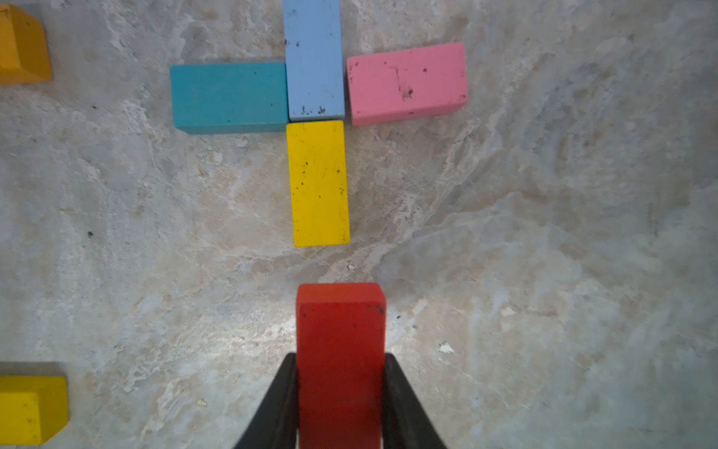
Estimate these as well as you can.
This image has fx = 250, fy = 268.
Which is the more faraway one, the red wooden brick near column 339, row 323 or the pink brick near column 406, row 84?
the pink brick
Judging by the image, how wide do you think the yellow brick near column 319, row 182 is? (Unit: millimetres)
30 millimetres
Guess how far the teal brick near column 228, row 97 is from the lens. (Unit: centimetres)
12.9 centimetres
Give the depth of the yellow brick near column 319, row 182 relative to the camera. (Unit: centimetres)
13.2 centimetres
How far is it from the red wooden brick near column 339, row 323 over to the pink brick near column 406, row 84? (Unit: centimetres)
11.4 centimetres
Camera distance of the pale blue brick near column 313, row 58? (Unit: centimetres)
12.9 centimetres
